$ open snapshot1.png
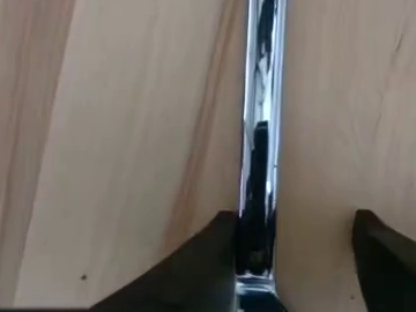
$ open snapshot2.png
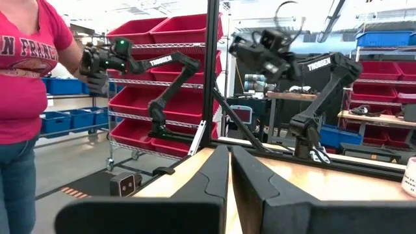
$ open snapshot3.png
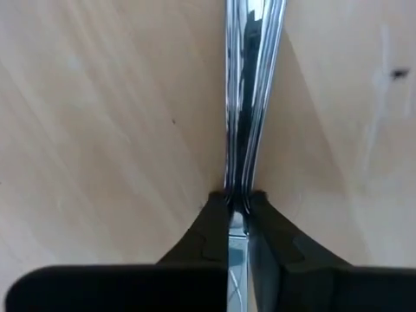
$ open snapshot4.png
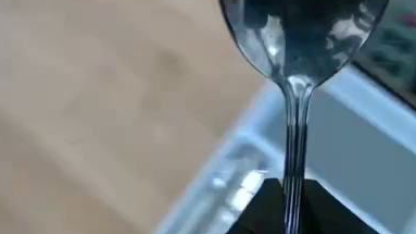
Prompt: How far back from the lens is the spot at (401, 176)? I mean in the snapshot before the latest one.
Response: about 0.098 metres

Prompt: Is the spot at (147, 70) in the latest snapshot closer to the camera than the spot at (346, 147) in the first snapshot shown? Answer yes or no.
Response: no

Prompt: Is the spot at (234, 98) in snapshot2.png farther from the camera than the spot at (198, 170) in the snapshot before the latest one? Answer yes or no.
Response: yes

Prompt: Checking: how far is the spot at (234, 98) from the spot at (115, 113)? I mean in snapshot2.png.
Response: about 1.540 metres

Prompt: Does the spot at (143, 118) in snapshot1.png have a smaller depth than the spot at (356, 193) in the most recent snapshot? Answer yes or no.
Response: yes

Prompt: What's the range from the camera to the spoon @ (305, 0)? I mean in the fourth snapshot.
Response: about 0.084 metres

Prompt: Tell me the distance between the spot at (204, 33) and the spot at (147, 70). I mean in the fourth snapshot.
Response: about 0.083 metres

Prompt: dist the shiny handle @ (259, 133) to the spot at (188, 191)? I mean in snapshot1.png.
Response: about 0.024 metres

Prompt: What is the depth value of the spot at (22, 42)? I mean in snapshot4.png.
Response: about 0.476 metres

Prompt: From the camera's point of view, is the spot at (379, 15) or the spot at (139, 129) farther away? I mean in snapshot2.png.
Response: the spot at (379, 15)

